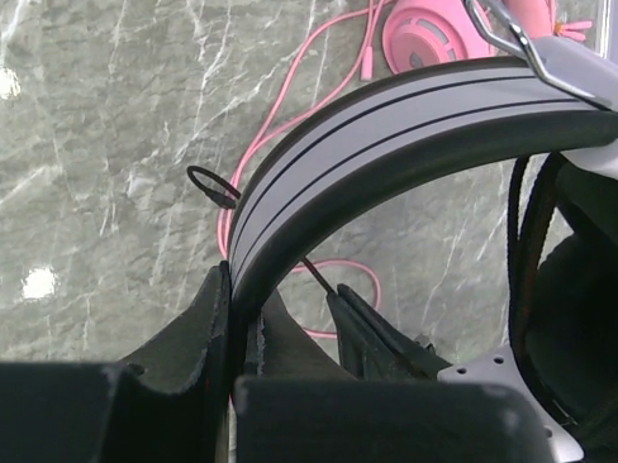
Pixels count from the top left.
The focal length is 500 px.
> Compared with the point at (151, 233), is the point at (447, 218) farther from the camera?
Yes
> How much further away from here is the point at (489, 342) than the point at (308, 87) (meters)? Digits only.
0.195
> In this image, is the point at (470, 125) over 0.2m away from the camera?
No
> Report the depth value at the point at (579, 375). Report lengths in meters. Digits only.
0.186
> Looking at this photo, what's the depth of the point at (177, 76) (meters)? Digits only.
0.408
